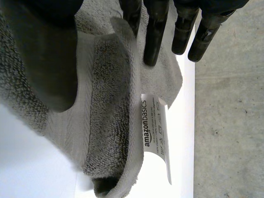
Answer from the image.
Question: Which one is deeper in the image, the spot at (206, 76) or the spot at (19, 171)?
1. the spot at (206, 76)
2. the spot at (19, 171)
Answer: 1

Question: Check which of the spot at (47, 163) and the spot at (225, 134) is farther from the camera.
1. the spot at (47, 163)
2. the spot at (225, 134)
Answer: 2

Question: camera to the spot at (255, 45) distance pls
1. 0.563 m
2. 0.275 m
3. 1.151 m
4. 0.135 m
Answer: 1

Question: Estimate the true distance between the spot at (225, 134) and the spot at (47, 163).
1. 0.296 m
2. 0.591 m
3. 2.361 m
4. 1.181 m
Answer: 2

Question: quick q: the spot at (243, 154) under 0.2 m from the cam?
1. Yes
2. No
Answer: 2

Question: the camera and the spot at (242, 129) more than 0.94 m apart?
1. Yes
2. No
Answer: 2

